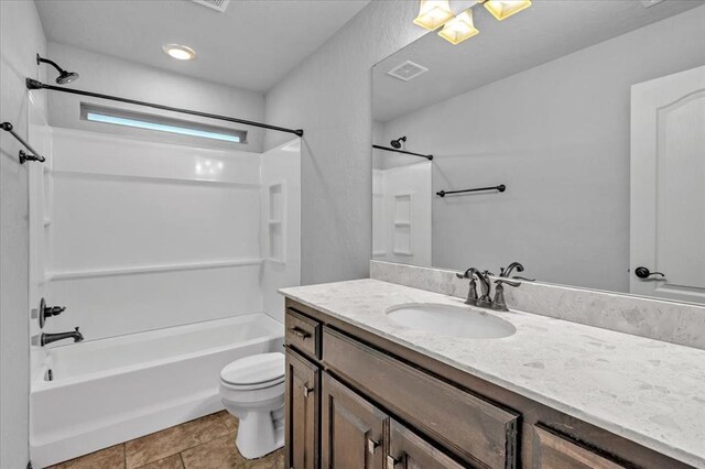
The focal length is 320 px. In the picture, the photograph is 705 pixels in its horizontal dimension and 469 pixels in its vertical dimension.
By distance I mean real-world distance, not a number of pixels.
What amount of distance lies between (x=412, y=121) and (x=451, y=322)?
1006mm

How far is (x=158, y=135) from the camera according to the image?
2.75 metres

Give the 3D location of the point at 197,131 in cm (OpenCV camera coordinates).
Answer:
(-143, -95, 297)

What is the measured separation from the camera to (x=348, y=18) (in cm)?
198

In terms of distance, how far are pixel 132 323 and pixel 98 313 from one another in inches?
9.6

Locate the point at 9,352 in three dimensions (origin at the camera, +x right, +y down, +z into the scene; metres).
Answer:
(-1.41, 0.49, 1.33)

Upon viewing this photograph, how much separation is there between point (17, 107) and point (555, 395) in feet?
7.56

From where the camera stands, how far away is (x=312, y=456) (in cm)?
126

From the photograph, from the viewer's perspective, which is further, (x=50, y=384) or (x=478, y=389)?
(x=50, y=384)

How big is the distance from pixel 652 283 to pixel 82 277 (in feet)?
10.7

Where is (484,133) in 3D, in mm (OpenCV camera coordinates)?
(557, -427, 1364)

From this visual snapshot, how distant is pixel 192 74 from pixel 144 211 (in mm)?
1243

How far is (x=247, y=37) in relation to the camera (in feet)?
7.28

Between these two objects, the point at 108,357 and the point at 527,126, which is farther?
the point at 108,357

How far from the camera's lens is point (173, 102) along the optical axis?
2.75 m

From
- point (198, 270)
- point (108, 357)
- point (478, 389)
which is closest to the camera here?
point (478, 389)

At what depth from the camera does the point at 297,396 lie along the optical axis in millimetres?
1367

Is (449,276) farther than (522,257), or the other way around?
(449,276)

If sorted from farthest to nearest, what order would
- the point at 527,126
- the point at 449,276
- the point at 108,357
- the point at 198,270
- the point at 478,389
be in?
the point at 198,270 > the point at 108,357 > the point at 449,276 > the point at 527,126 > the point at 478,389

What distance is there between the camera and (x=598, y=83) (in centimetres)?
103

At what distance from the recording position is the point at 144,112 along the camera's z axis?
2.69 meters

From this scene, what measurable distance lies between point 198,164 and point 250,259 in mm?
982

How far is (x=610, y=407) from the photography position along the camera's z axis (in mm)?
544
